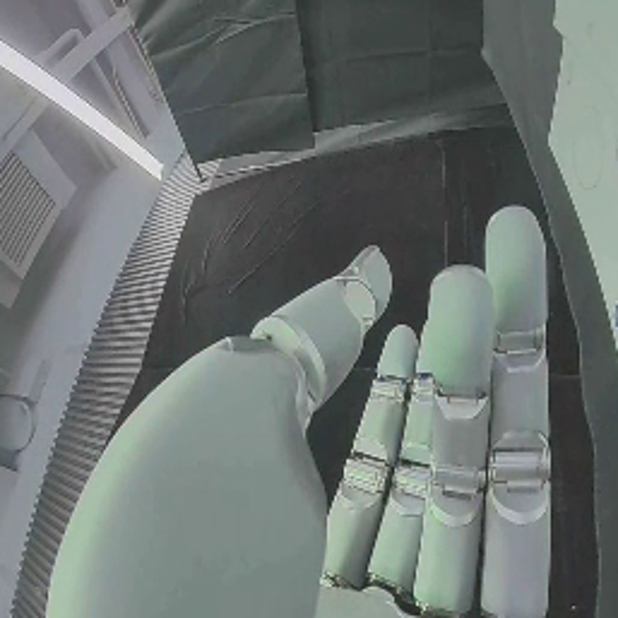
pixel (277,217) distance to camera (meters) = 1.21
depth of pixel (179,92) (meters) = 1.27
nearer item, pixel (87,393) vs pixel (566,429) = pixel (566,429)
3D distance between pixel (277,217) and pixel (87,393) (meters) = 0.94
Euclidean distance pixel (174,171) to pixel (265,102) (meters) = 0.86
pixel (265,102) distance to camera (meters) = 1.26
pixel (220,104) depth estimate (meters) = 1.30
Distance (pixel (179,92), pixel (220,104)) (meters) = 0.19
